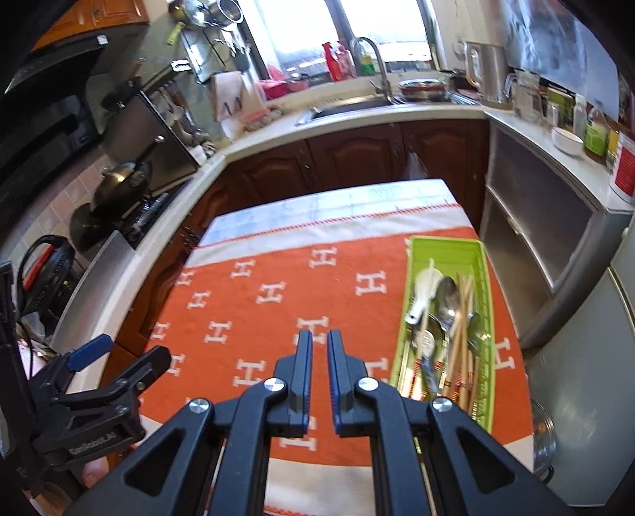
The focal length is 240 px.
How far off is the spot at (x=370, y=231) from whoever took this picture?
45.7 cm.

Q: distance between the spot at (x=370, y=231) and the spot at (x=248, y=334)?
29.1 cm.

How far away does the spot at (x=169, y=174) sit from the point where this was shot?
87.4 cm.

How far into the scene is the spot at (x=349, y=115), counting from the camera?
76.1 cm.

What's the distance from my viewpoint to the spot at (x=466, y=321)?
26.1 cm.

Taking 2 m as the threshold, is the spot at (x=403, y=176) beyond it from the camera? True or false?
False.

